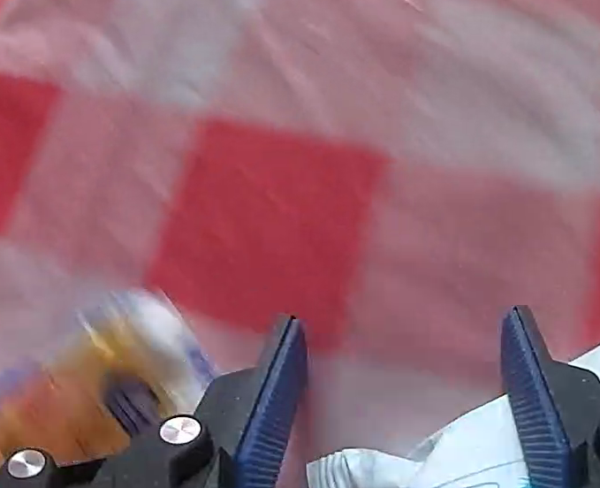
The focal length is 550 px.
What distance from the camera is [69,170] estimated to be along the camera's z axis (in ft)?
0.527

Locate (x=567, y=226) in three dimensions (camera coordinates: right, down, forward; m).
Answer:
(0.068, -0.004, 0.126)

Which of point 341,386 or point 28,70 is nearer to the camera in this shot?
point 341,386

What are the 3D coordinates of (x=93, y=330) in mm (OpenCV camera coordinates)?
(-53, 22, 130)

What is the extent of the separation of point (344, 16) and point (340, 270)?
7.8 cm

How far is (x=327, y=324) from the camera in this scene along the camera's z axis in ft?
0.437

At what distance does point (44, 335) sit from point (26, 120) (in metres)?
0.074

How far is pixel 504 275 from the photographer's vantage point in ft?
0.416

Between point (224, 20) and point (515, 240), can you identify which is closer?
point (515, 240)

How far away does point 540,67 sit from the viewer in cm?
13.8

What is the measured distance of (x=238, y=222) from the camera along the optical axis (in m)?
0.145

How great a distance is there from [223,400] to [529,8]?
13.9 centimetres

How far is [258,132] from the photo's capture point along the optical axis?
150 mm

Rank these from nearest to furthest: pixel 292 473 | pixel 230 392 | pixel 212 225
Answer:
pixel 230 392 → pixel 292 473 → pixel 212 225

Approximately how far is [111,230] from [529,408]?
11.9 centimetres

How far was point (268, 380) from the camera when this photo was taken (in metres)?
0.104

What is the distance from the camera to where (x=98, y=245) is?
0.152 metres

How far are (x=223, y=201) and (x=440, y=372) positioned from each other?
0.237 ft

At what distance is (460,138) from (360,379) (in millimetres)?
68

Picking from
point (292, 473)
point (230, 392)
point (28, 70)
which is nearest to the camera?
point (230, 392)

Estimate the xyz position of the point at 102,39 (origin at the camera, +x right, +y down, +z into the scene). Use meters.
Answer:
(-0.072, -0.069, 0.172)

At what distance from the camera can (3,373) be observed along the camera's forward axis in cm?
14.9
